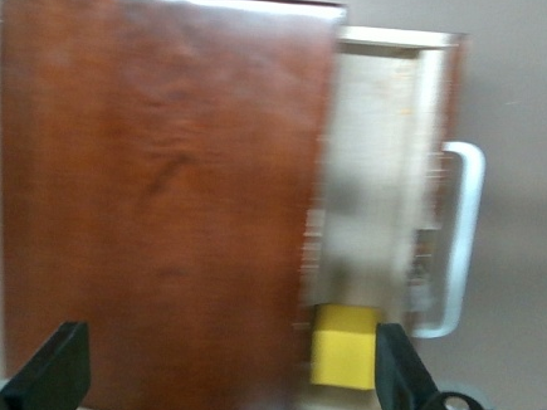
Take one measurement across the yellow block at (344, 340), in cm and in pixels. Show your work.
Physical size ~ 6.4 cm
Opposite edges: (340, 386), (347, 306)
Apparent size = sqrt((347 - 340)**2 + (386 - 306)**2) = 80 px
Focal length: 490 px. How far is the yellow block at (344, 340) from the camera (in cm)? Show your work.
Depth = focal length * physical size / apparent size = 490 * 6.4 / 80 = 39.2 cm
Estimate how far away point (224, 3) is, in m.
0.333
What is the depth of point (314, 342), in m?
0.393
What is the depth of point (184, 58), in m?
0.344
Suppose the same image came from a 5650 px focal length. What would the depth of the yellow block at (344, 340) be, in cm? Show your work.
Depth = focal length * physical size / apparent size = 5650 * 6.4 / 80 = 452.0 cm
